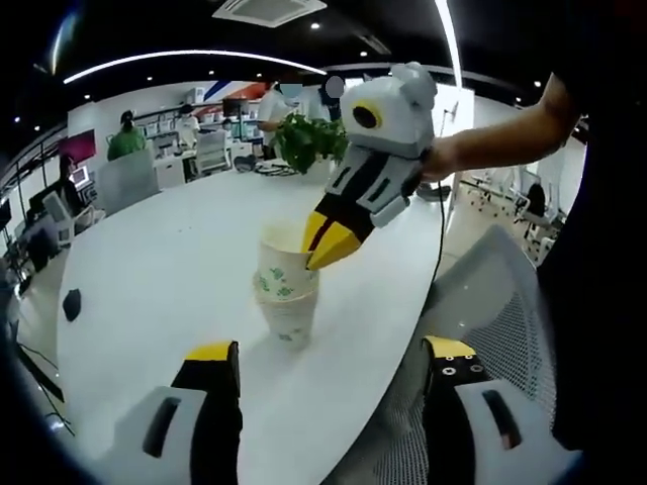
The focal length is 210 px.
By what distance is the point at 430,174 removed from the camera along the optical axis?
0.21 meters

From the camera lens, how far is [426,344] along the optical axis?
0.10 m

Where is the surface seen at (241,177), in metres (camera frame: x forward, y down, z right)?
(1.002, -0.331, -0.452)

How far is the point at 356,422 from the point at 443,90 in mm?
6168

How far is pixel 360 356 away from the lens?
0.25 m

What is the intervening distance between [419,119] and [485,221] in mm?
3495

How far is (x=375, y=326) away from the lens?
29.6 cm

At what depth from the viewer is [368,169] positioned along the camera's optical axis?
19.4 centimetres

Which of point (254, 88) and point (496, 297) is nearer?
point (496, 297)

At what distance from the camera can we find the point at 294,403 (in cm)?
19.2

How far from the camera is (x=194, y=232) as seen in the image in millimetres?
505

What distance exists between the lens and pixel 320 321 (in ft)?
0.99

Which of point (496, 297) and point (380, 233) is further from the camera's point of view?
point (380, 233)

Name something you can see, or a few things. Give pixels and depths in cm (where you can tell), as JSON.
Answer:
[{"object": "grey mesh chair", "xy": [495, 303]}, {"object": "potted plant", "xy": [308, 141], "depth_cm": 74.7}, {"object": "white table", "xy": [152, 253], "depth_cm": 41.1}, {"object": "top cup", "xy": [275, 246]}]

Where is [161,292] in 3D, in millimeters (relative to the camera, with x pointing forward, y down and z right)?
(309, 98, -322)

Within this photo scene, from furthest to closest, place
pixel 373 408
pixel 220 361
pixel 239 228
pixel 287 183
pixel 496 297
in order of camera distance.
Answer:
pixel 287 183 → pixel 239 228 → pixel 496 297 → pixel 373 408 → pixel 220 361

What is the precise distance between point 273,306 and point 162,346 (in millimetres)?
217

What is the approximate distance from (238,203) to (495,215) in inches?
158.03
